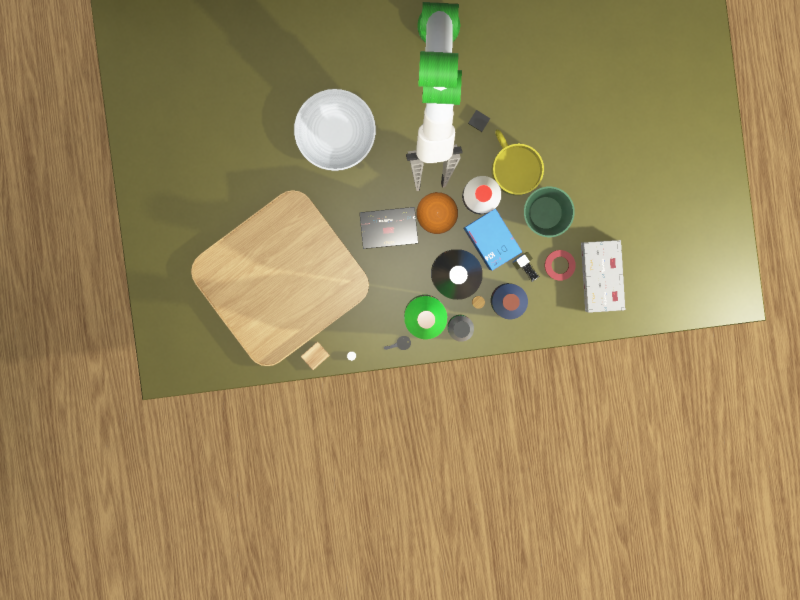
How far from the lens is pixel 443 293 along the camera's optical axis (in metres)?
4.28

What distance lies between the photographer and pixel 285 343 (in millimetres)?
4519

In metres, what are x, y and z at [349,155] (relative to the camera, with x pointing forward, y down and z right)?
(4.500, -0.265, -0.093)

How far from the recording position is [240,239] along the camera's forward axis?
14.813ft

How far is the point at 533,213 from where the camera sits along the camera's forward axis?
14.804 ft

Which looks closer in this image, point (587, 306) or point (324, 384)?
point (587, 306)

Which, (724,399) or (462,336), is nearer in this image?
(462,336)

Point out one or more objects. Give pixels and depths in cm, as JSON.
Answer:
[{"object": "block", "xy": [315, 355], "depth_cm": 449.8}, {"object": "bottle", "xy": [481, 195], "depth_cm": 430.3}]

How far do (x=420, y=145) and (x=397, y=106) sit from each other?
0.23 m

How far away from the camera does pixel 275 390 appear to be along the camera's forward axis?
5338 mm

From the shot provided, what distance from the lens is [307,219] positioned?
4514 mm

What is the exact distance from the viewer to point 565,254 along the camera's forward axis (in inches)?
177.11

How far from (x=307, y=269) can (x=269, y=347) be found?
16.0cm

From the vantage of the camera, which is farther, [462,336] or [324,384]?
[324,384]

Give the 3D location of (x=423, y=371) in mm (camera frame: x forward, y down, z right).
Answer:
(5337, 155, 51)

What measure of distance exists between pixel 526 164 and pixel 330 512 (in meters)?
1.16

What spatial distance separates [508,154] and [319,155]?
34.7cm

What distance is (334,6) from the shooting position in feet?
14.79
